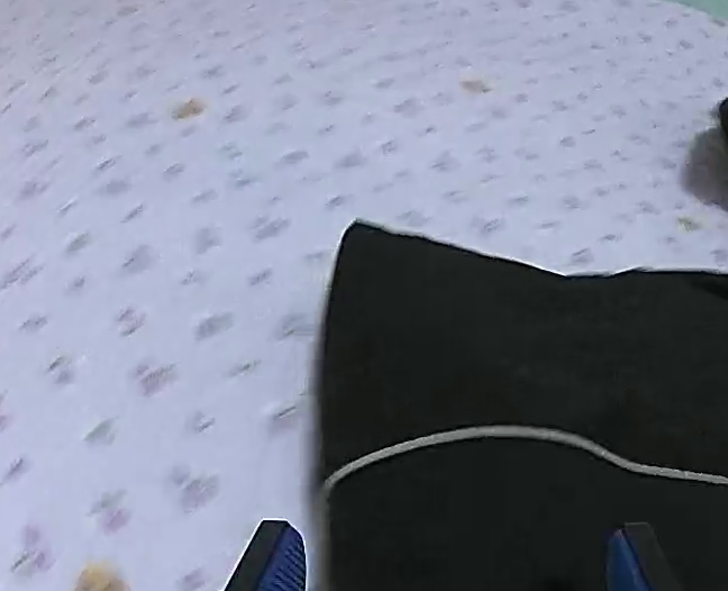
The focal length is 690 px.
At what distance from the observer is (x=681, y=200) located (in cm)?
42.9

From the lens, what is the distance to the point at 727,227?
1.367ft

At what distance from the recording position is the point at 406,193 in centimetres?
38.8

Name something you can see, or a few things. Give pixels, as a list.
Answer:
- jacket (590, 487)

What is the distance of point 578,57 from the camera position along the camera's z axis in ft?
1.810

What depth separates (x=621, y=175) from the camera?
43.7 cm

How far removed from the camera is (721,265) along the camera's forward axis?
386 mm

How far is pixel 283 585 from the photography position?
0.325 ft
